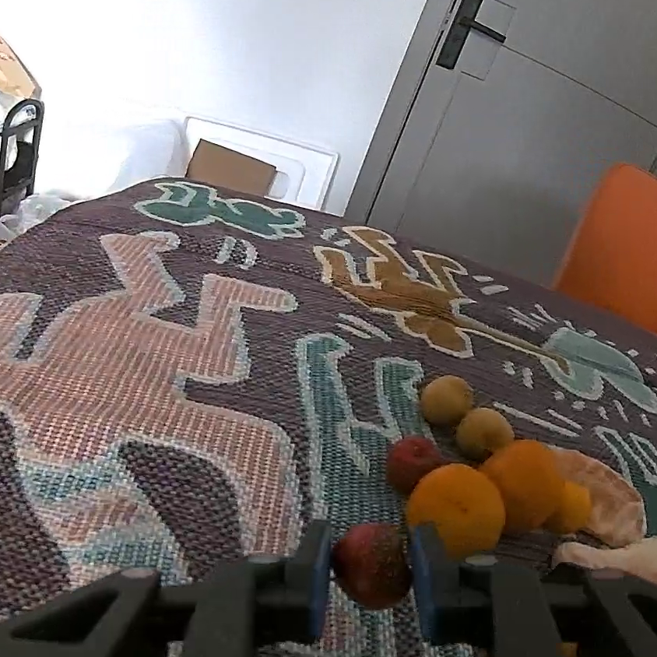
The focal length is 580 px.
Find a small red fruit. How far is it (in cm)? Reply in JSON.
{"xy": [374, 564], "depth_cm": 12.7}
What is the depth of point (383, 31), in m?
1.391
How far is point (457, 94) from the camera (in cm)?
150.2
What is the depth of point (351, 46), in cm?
141.3
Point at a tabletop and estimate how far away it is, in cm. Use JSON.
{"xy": [86, 376], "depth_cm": 22.8}
